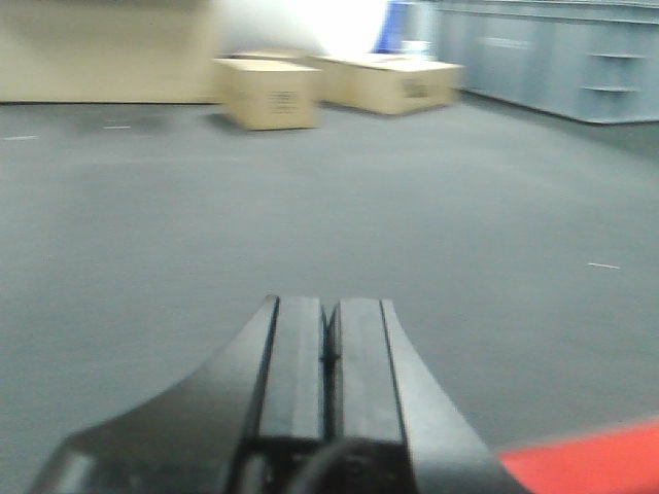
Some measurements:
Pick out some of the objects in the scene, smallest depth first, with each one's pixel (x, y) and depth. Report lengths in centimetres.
red object: [625, 460], 25.3 cm
cardboard box: [259, 95], 82.4 cm
cardboard box: [134, 50], 95.5 cm
cardboard box: [387, 84], 98.1 cm
gray plastic crate: [586, 61], 99.6 cm

